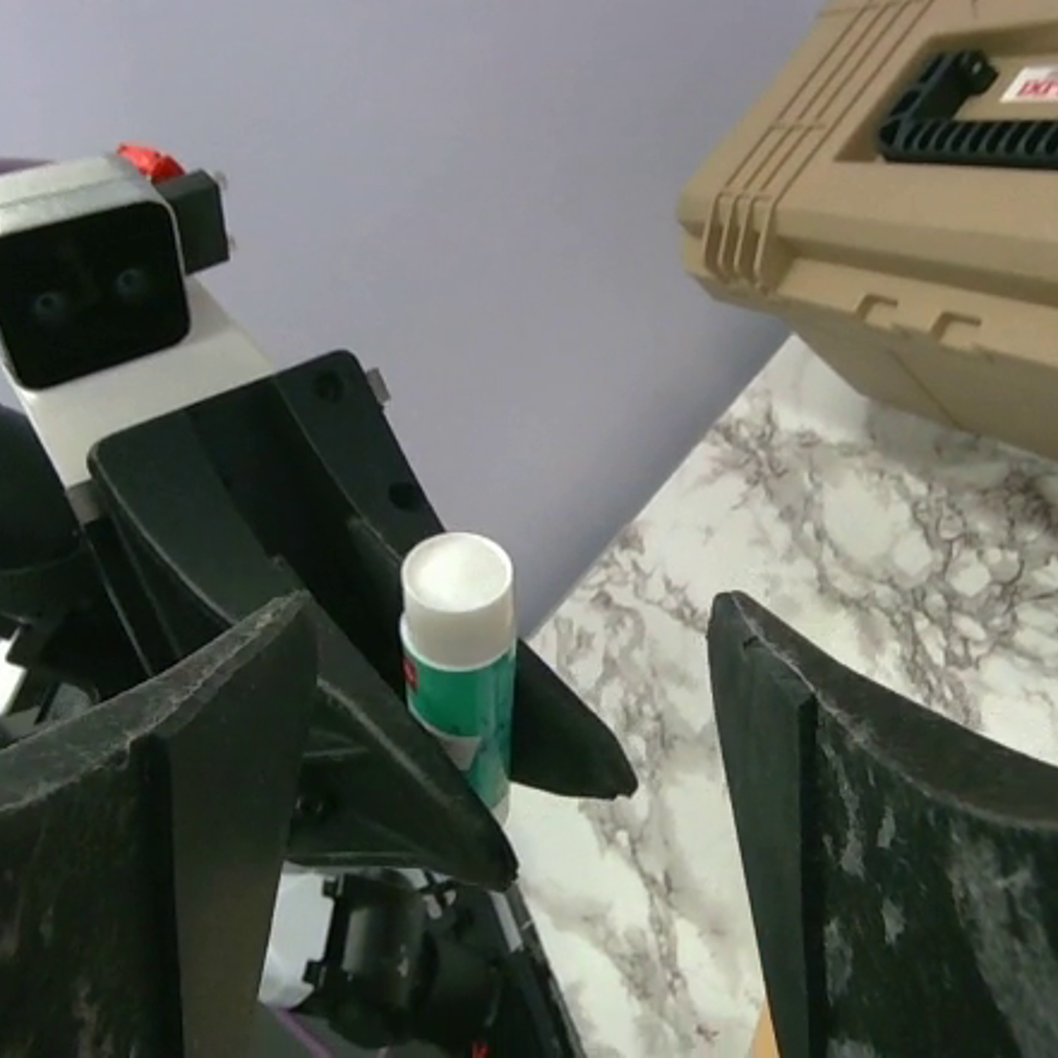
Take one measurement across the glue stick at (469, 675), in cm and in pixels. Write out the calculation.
Physical size ≈ 1.8 cm
Edges: (406, 675), (514, 675)
Size in the image = 514 - 406 = 108 px
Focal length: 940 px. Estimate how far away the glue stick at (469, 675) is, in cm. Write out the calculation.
Depth = focal length × physical size / size in the image = 940 × 1.8 / 108 = 15.7 cm
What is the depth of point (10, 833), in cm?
6.5
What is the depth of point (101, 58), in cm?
60.1
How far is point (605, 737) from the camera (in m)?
0.170
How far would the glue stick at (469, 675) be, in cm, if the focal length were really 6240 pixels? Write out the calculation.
Depth = focal length × physical size / size in the image = 6240 × 1.8 / 108 = 104.0 cm
